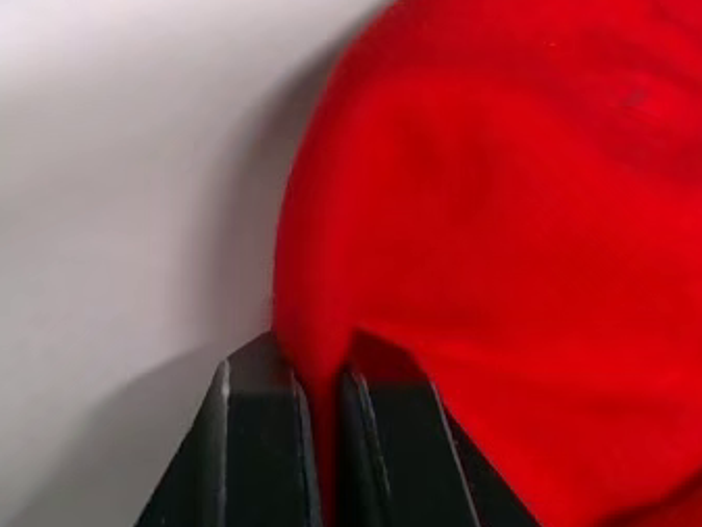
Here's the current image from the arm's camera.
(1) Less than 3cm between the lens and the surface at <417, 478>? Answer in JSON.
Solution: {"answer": false}
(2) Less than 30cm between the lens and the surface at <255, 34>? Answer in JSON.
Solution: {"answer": true}
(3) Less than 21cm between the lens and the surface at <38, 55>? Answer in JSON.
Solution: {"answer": true}
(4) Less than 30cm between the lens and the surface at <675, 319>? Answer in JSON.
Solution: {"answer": true}
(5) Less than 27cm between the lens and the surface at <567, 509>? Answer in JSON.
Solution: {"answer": true}
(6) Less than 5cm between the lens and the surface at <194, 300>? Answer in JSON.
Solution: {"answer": false}
